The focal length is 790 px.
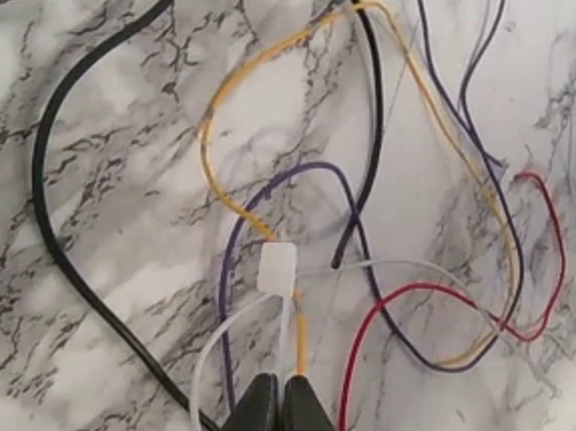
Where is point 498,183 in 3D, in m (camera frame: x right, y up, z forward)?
(0.094, 0.014, 0.355)

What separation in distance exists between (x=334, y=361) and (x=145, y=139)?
9.7 centimetres

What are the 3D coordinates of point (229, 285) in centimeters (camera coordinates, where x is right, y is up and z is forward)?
(-1.6, -2.0, 22.1)

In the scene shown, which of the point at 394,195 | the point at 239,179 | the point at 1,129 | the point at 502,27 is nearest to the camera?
the point at 1,129

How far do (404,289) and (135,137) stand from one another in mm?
128

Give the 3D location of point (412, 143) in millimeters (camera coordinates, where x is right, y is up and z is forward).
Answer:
(47, 27, 304)

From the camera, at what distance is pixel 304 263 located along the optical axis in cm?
24.6

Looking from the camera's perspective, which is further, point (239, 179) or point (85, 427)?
point (239, 179)

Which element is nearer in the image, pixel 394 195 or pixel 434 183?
pixel 394 195

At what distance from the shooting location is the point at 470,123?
13.40 inches

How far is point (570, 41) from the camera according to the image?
442 mm

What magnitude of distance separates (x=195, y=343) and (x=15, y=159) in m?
0.068

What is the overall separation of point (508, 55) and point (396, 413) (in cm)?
19.0

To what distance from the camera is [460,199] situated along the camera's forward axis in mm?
328

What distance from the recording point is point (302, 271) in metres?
0.245

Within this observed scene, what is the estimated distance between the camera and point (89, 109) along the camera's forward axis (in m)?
0.193

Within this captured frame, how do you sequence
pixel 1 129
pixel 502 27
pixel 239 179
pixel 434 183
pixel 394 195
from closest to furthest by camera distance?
pixel 1 129 → pixel 239 179 → pixel 394 195 → pixel 434 183 → pixel 502 27

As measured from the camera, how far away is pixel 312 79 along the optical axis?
0.261 m

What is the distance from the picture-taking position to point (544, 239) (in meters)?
0.388

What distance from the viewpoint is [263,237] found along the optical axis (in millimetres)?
235

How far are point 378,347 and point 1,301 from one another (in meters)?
0.142

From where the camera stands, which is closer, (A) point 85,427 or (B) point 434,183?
(A) point 85,427

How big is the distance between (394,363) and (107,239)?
12.8cm
